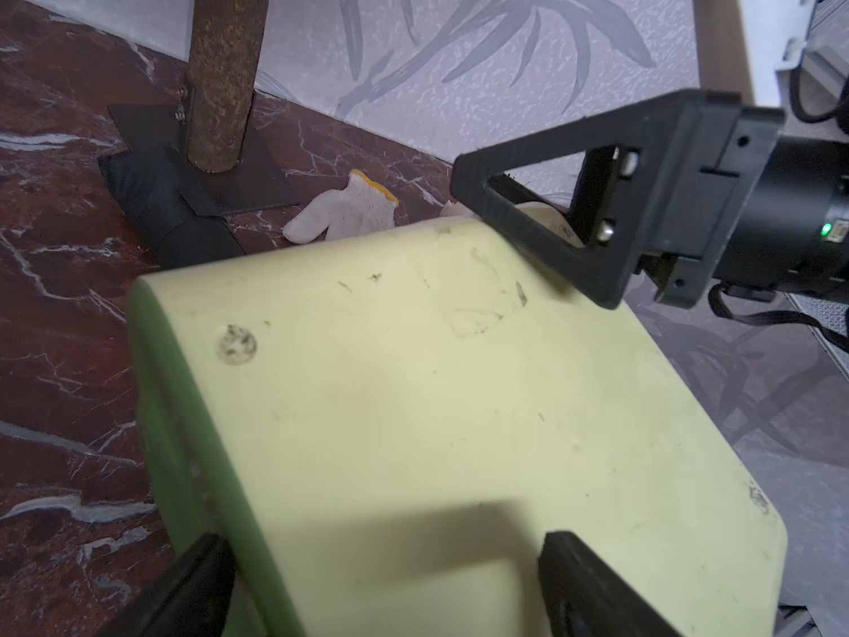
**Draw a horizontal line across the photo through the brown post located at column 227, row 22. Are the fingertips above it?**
no

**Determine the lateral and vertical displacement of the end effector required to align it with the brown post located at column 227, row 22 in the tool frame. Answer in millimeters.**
left 120 / up 158

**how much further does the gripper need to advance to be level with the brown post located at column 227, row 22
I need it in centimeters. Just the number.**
29.6

